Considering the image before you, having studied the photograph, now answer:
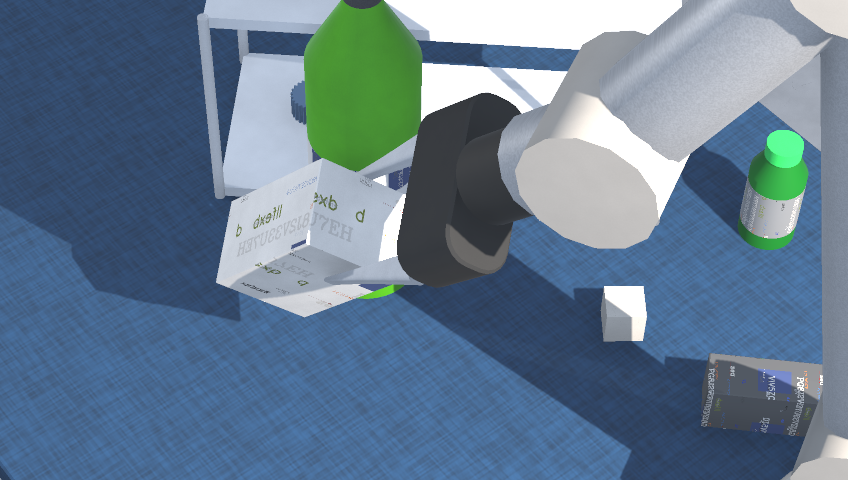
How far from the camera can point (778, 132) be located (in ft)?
5.138

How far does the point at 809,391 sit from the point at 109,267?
576mm

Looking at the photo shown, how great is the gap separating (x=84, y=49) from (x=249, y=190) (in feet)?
0.788

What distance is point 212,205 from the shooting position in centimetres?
164.6

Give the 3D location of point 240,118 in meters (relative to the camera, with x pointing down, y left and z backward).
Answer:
(-0.107, 0.161, -1.698)

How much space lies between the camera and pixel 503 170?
3.958 ft

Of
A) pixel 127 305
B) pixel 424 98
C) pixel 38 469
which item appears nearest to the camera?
pixel 38 469

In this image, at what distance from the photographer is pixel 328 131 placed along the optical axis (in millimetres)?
1443

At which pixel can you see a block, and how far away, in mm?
(623, 313), 1537 mm

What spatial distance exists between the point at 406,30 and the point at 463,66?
1.065ft

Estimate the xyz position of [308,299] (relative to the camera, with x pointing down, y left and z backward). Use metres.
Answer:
(0.045, 0.087, -1.454)

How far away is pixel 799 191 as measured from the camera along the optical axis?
157.5 centimetres

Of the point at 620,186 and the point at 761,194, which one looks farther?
the point at 761,194

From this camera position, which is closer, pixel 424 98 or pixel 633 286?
pixel 633 286

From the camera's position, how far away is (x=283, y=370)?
1535 mm

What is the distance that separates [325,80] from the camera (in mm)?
1409

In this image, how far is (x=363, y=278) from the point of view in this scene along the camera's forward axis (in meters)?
1.348

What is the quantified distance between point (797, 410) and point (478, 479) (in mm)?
249

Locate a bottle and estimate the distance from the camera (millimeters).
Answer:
[774,192], 1569 millimeters
